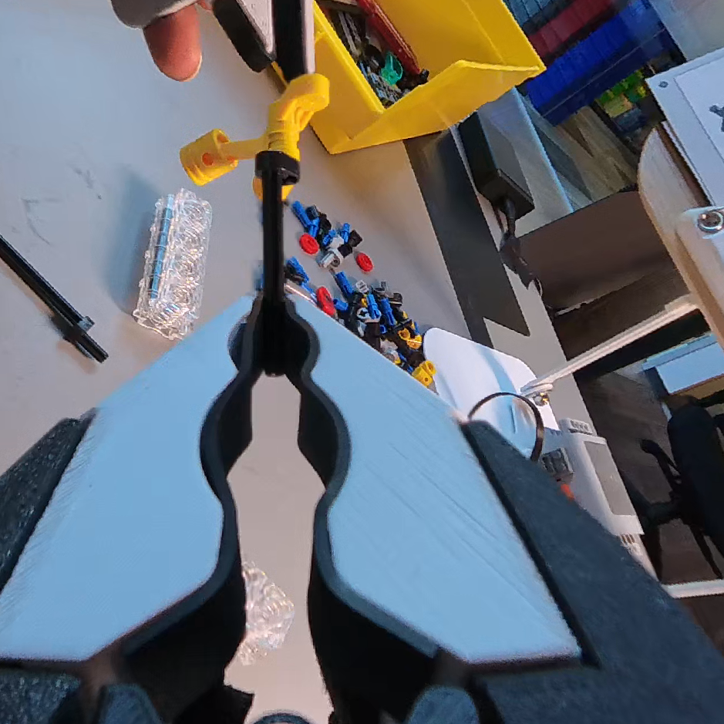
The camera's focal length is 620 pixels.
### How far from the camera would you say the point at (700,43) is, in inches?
165.0 inches

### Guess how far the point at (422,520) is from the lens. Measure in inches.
3.2 inches

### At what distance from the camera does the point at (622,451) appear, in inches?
114.6 inches

